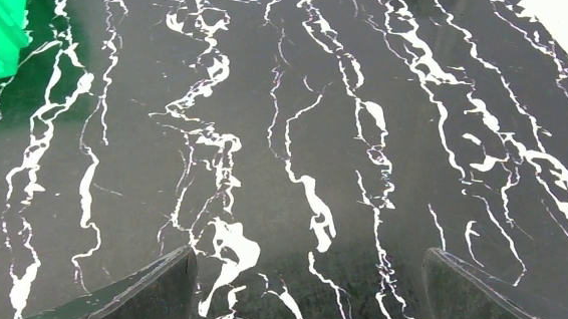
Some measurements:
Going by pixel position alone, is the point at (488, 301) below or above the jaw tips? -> below
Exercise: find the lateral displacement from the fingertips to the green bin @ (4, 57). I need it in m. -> 0.226 m to the left
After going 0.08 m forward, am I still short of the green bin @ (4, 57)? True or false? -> true
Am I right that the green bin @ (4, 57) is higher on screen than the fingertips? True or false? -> true
